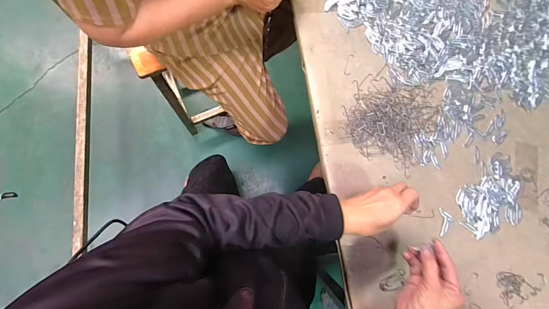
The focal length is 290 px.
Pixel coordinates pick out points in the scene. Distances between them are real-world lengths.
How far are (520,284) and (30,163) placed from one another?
5.579 feet

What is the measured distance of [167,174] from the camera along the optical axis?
128.2cm

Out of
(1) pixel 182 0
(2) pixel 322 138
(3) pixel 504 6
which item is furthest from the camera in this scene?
(3) pixel 504 6

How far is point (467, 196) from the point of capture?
54.3 centimetres

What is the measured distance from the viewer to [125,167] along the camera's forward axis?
1252 millimetres

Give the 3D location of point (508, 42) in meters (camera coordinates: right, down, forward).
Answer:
(0.480, -0.229, 0.592)

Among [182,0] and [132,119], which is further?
[132,119]

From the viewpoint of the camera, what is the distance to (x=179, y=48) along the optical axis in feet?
1.973

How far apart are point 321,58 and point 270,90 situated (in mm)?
198

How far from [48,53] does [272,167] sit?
1152 millimetres

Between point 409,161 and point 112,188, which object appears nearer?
point 409,161

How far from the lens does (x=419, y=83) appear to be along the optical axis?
1.885 feet

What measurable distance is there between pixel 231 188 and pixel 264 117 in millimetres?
229

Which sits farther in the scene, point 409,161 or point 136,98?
point 136,98

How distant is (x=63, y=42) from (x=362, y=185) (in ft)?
4.926

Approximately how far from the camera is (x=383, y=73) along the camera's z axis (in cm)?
57.2

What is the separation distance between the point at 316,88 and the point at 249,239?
32.3 cm

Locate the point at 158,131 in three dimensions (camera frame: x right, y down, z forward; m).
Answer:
(-0.522, -0.104, 1.304)

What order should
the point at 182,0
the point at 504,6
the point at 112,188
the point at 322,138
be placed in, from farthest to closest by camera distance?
the point at 112,188
the point at 504,6
the point at 322,138
the point at 182,0

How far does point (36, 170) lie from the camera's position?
126.9cm

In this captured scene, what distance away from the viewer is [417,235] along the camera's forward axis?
1.789 ft

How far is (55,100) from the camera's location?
1.292 metres

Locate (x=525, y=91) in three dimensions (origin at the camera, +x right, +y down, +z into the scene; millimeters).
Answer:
(507, -127, 583)
